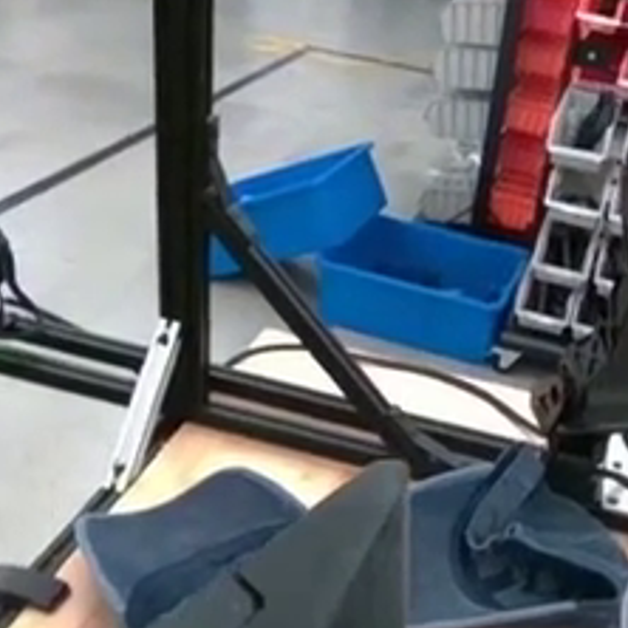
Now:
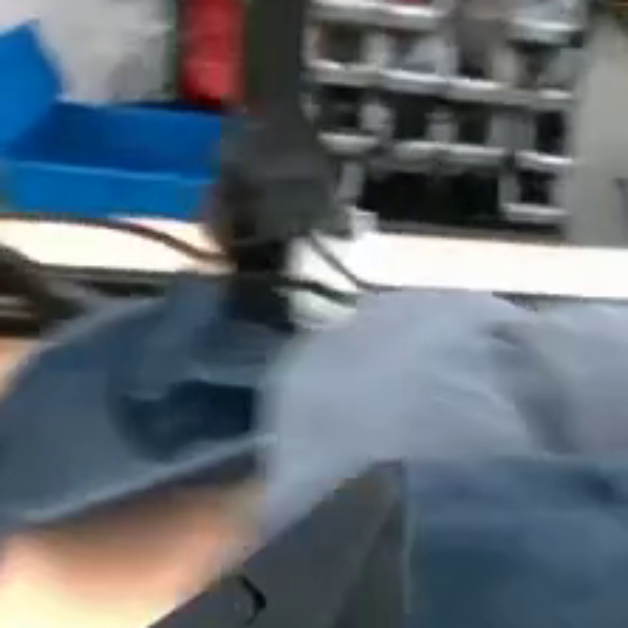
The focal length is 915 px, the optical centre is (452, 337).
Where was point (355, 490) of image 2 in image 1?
on the gripper
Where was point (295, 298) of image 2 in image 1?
[604, 485]
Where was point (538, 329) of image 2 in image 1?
out of view
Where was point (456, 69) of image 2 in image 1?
out of view
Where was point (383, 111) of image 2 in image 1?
out of view
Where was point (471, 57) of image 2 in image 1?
out of view
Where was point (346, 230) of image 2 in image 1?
out of view
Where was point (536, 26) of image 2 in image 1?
out of view
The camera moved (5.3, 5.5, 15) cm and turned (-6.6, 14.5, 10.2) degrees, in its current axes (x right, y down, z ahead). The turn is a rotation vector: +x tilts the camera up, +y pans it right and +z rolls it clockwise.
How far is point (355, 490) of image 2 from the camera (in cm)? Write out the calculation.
In image 1: it moves with the camera, so can't triangulate
Depth ≈ 9.1 cm
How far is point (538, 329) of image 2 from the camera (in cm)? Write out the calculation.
In image 1: out of view, so can't triangulate
Depth ≈ 28.4 cm
